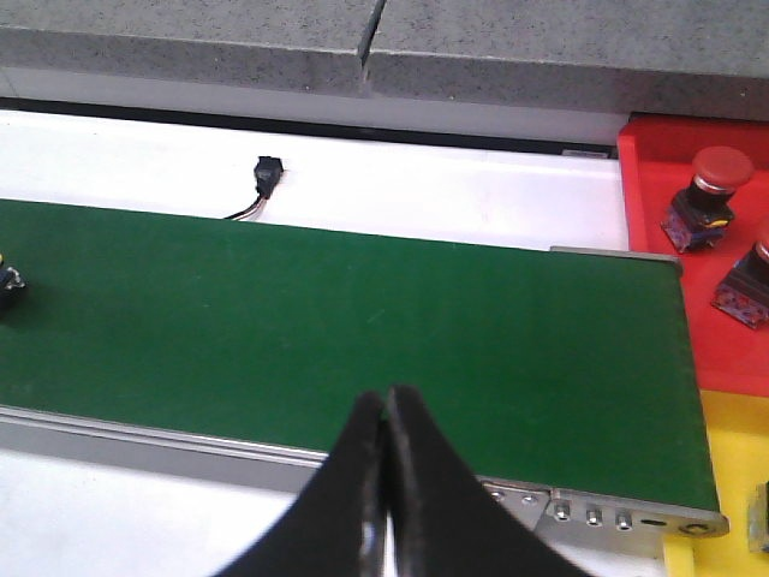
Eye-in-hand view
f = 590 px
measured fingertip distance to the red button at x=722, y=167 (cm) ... 37.2
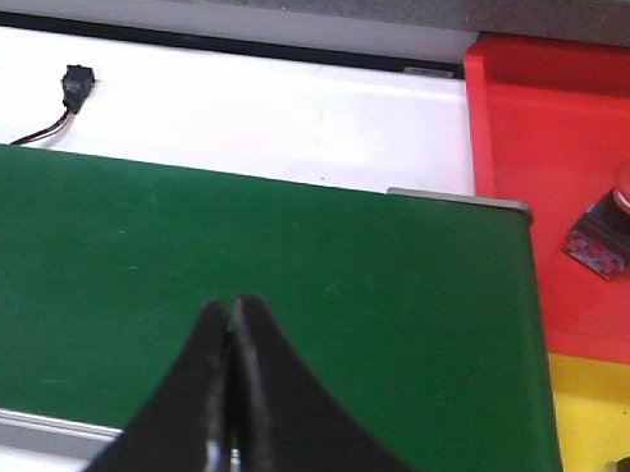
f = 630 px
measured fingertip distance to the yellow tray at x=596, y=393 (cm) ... 32.0
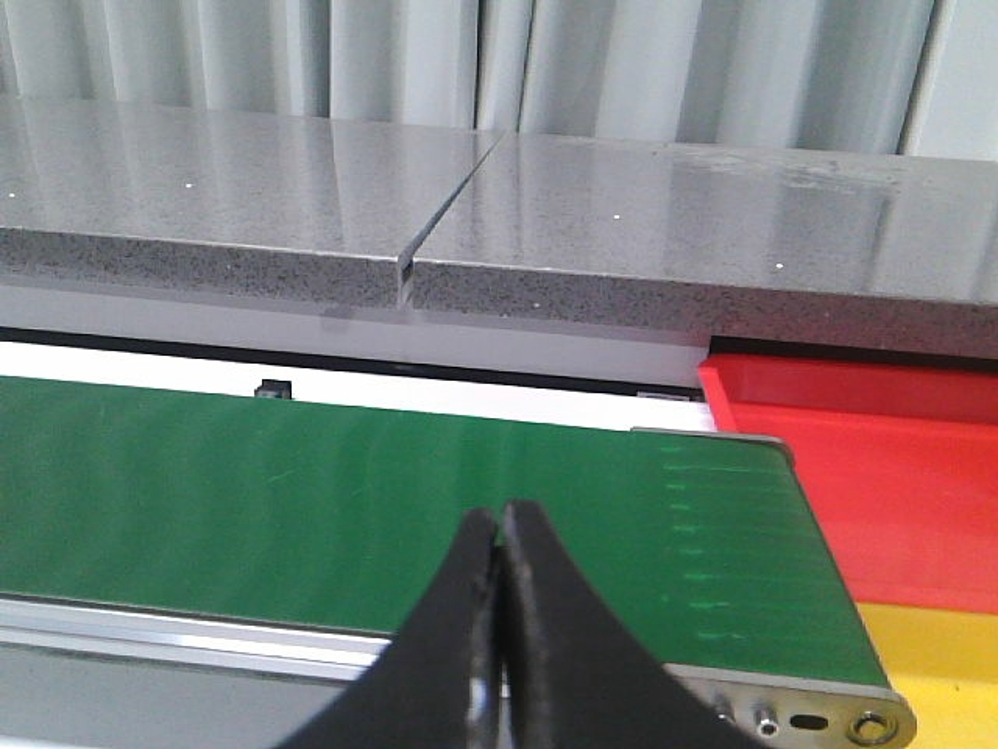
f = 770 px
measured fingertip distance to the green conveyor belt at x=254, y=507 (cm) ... 22.6
